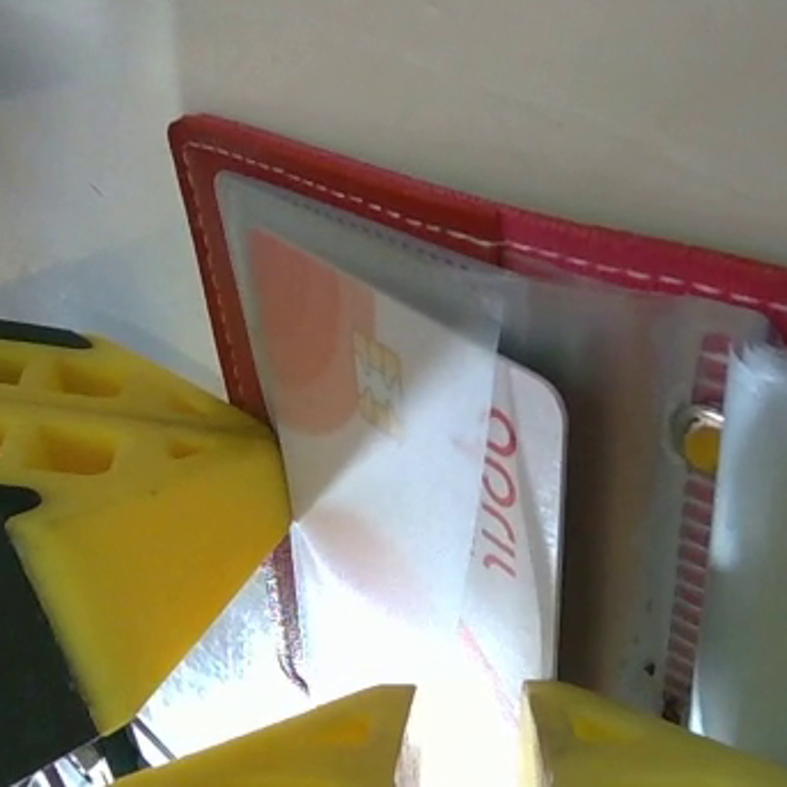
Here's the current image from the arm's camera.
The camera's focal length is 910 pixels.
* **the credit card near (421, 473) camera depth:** 10.3 cm
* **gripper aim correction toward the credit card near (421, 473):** left: 0.6 cm and up: 1.9 cm
